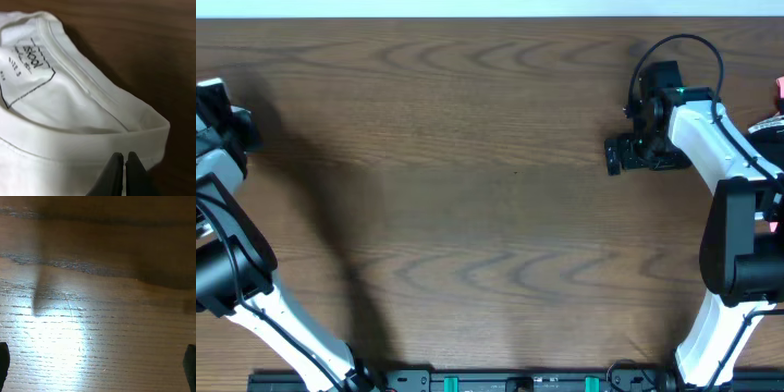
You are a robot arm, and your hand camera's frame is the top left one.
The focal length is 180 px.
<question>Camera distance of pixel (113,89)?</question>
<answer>Pixel (113,89) is at a depth of 152 mm.</answer>
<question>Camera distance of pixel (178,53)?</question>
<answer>Pixel (178,53) is at a depth of 161 mm.</answer>
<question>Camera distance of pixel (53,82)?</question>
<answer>Pixel (53,82) is at a depth of 161 mm.</answer>
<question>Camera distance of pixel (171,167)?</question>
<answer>Pixel (171,167) is at a depth of 125 mm.</answer>
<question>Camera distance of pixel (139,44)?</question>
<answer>Pixel (139,44) is at a depth of 176 mm.</answer>
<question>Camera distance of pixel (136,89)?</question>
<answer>Pixel (136,89) is at a depth of 157 mm.</answer>
